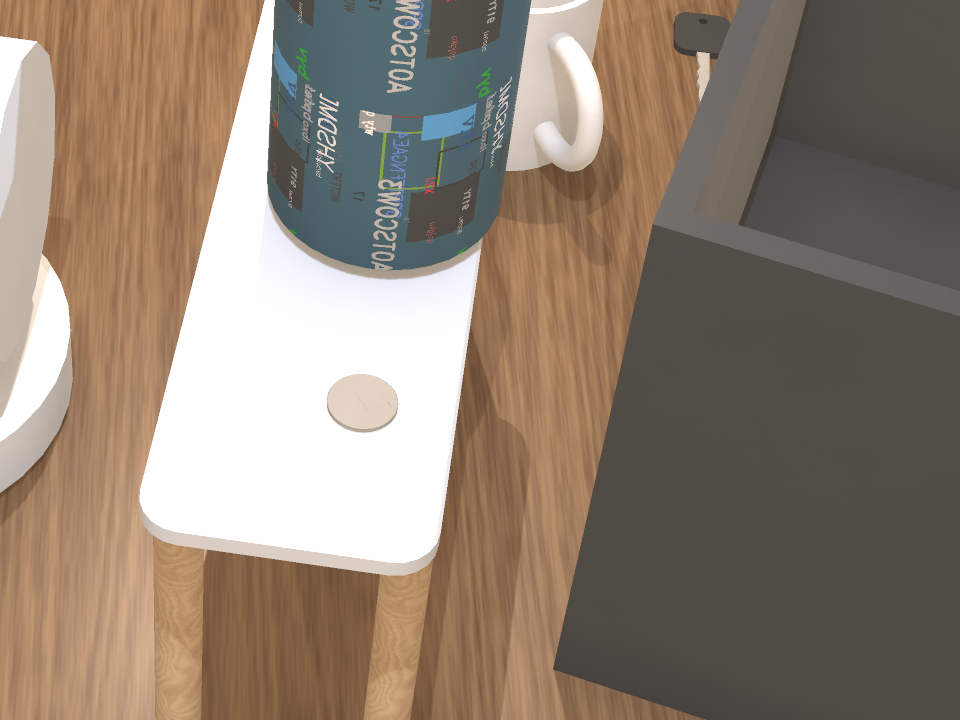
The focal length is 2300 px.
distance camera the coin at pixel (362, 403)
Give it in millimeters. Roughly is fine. 660
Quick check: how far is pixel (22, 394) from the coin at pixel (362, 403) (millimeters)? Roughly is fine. 190
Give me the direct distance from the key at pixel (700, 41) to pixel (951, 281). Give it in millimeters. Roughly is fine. 165
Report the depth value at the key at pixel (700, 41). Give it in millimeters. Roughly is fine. 1011
